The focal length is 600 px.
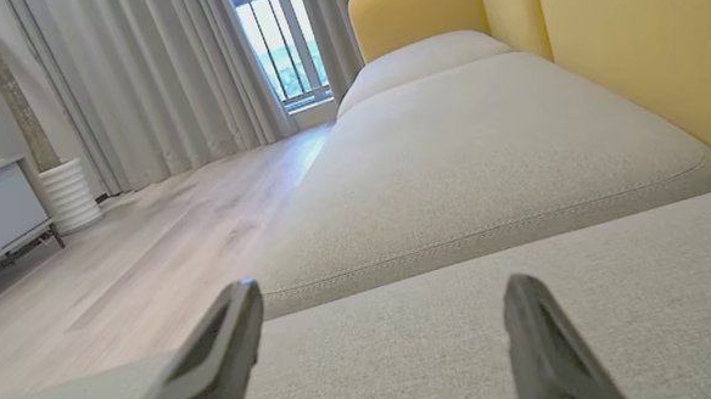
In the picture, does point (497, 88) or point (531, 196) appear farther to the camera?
point (497, 88)

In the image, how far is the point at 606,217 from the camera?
1.939ft

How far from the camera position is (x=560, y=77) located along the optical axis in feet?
3.544

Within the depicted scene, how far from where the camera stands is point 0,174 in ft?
9.192

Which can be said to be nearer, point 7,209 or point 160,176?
point 7,209

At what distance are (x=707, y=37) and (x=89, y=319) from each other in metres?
1.822

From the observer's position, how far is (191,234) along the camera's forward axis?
94.84 inches

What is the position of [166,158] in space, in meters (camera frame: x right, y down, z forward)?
(-1.250, -0.265, 4.044)

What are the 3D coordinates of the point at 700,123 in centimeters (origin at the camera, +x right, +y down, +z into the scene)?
(39.7, -8.8, 68.2)

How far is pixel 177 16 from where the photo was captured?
12.405 feet

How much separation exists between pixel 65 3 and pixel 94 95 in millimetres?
563

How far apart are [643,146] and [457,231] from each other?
22.5 centimetres

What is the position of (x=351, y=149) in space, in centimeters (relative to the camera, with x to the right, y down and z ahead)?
(-0.7, -8.8, 106.5)

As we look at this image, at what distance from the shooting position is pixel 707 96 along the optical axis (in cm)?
65.2

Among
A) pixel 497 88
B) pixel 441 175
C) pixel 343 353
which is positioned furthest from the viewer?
pixel 497 88

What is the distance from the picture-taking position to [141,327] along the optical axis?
1.640 m

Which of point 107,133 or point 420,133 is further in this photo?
point 107,133

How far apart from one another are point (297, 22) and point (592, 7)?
3.027m

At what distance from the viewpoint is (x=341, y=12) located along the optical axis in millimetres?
3678

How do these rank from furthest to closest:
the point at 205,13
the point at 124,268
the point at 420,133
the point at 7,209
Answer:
the point at 205,13 > the point at 7,209 > the point at 124,268 > the point at 420,133

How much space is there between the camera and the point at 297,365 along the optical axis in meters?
0.382

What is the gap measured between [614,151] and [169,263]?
1797 mm

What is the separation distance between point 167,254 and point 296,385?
201.6 centimetres
